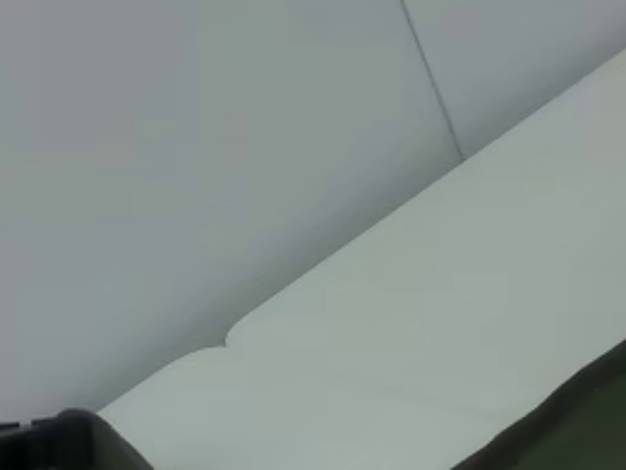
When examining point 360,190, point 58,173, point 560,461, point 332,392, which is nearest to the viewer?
point 560,461

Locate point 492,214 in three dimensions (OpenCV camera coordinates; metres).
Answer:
(0.105, -0.012, 0.853)

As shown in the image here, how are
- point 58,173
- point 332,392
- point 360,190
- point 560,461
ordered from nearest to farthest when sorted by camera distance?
1. point 560,461
2. point 332,392
3. point 58,173
4. point 360,190

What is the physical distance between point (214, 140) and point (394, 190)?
0.141 metres

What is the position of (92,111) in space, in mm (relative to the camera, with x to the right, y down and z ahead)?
(-126, -71, 828)

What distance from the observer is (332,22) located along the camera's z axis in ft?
2.989

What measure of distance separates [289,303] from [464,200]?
130 millimetres

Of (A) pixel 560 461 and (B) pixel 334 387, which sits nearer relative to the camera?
(A) pixel 560 461

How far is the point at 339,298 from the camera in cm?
83.6

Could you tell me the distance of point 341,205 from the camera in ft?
3.060

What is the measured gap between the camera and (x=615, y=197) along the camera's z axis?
80.1 centimetres

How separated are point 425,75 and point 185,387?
281mm

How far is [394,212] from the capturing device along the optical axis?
0.924m

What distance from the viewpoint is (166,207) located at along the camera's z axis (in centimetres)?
86.2

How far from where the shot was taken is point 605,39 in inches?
40.94

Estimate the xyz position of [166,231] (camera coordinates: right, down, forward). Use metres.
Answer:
(-0.087, -0.002, 0.864)

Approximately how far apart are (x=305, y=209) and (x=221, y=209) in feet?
0.202

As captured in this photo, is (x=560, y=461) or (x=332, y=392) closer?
(x=560, y=461)

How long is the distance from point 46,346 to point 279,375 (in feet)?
0.485

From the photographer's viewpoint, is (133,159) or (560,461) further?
(133,159)

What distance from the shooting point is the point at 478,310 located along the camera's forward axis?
2.444 ft

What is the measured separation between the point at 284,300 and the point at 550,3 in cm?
30.3

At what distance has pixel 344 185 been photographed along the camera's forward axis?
0.932 metres
